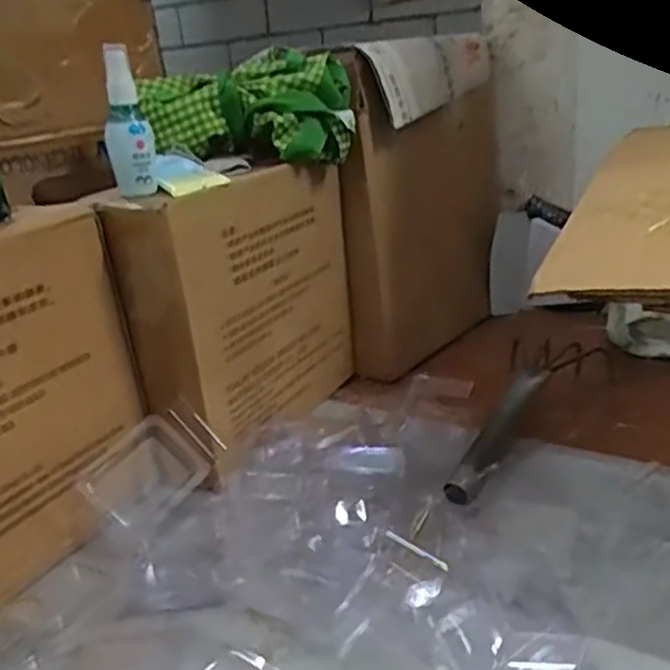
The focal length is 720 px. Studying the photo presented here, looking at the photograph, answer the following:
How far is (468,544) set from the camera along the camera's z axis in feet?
1.80

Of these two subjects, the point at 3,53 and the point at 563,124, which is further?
the point at 563,124

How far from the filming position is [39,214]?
1.969 feet

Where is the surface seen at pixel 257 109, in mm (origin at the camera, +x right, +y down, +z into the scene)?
(-77, -224, 718)

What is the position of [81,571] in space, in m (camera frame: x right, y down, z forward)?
(-0.216, 0.202, 0.617)

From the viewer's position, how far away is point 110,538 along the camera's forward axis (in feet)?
2.10

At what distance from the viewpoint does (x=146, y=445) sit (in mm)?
666

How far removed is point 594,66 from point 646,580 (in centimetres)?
71.4

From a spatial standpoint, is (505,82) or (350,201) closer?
(350,201)

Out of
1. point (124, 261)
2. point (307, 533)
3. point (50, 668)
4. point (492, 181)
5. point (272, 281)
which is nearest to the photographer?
point (50, 668)

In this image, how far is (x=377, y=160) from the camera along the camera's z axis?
0.81 metres

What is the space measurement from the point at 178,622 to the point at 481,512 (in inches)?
10.09

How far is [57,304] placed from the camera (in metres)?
0.58

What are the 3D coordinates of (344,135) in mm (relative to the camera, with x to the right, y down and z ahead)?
(10, -204, 738)

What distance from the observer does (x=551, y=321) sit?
3.335ft

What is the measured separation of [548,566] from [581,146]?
67.6cm

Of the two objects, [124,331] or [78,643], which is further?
[124,331]

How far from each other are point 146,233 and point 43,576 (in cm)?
29.6

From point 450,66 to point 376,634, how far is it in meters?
0.69

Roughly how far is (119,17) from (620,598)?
78.2 centimetres

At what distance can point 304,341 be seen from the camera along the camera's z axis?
0.78 metres

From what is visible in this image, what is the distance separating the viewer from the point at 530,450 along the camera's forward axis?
2.267 ft

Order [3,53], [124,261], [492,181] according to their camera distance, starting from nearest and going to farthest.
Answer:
[124,261] → [3,53] → [492,181]
